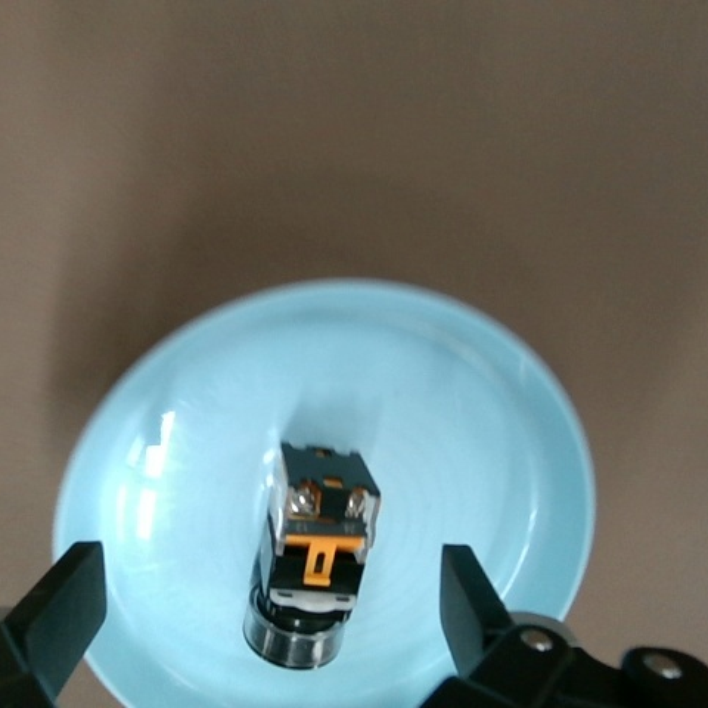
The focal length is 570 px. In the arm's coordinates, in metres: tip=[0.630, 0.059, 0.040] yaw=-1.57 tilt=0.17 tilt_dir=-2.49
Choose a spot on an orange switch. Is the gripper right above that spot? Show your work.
Orange switch: pixel (317, 567)
Where the gripper would land: (273, 565)
Gap right in the picture ≈ 0.013 m
Gap up in the picture ≈ -0.001 m
Picture right, in the arm's axes = (cos(yaw), sin(yaw)) = (cos(-1.57), sin(-1.57)) = (0.001, -1.000)
Picture up, in the arm's axes = (-sin(yaw), cos(yaw)) = (1.000, 0.001)
Move = gap right × picture right + gap up × picture up = 0.013 × (0.001, -1.000) + (-0.001) × (1.000, 0.001) = (-0.001, -0.013) m
Target = tip + move = (0.630, 0.059) + (-0.001, -0.013) = (0.629, 0.046) m
Distance to move = √((-0.001)² + (-0.013)²) = 0.013 m
Lined up (within 0.02 m)? 0.013 < 0.02, so yes
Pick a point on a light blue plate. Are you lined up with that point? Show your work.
Light blue plate: pixel (453, 400)
Where the gripper would land: (273, 565)
Gap right in the picture ≈ 0.064 m
Gap up in the picture ≈ 0.040 m
Picture right, in the arm's axes = (cos(yaw), sin(yaw)) = (cos(-1.57), sin(-1.57)) = (0.001, -1.000)
Picture up, in the arm's axes = (-sin(yaw), cos(yaw)) = (1.000, 0.001)
Move = gap right × picture right + gap up × picture up = 0.064 × (0.001, -1.000) + 0.040 × (1.000, 0.001) = (0.040, -0.064) m
Target = tip + move = (0.630, 0.059) + (0.040, -0.064) = (0.670, -0.005) m
Distance to move = √(0.040² + (-0.064)²) = 0.075 m
Lined up (within 0.02 m)? 0.075 ≥ 0.02, so no
